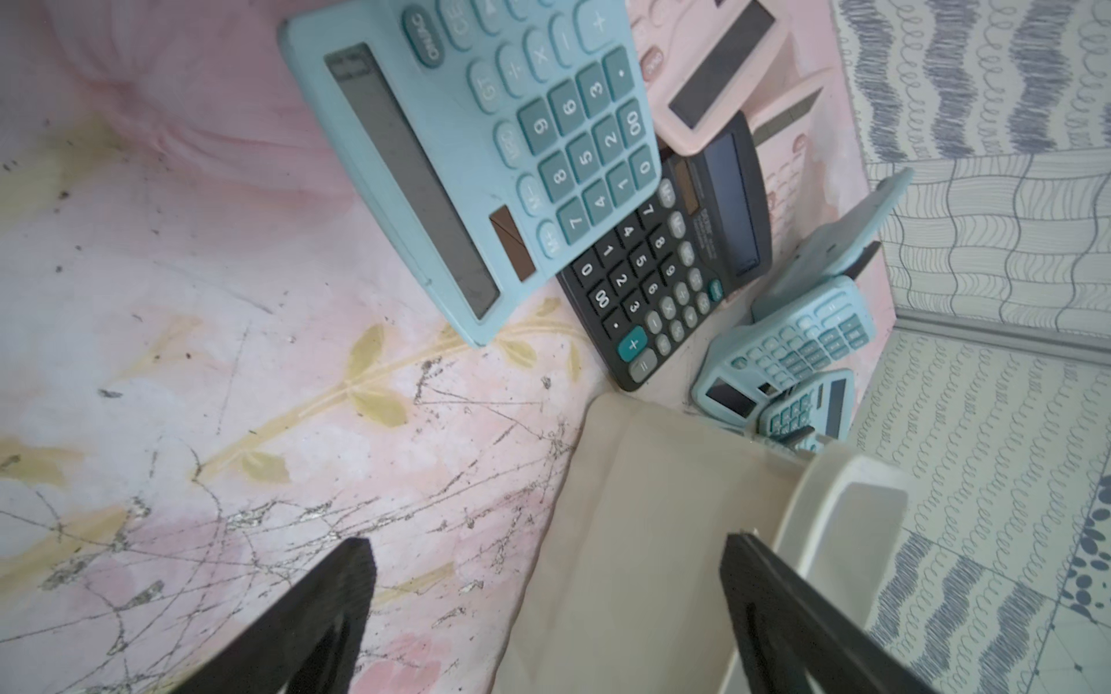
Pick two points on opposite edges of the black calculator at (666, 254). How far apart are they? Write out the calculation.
Physical size ≈ 14.9 cm
Edges: (586, 327), (760, 170)
Size in pixels = √((760 − 586)² + (327 − 170)²) = 234 px
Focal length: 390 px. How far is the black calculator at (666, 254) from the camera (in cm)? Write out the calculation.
Depth = focal length × physical size / size in pixels = 390 × 14.9 / 234 = 24.8 cm
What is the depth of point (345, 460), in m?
0.182
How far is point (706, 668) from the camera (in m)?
0.155
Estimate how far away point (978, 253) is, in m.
0.538
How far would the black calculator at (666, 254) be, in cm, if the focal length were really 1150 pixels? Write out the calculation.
Depth = focal length × physical size / size in pixels = 1150 × 14.9 / 234 = 73.2 cm
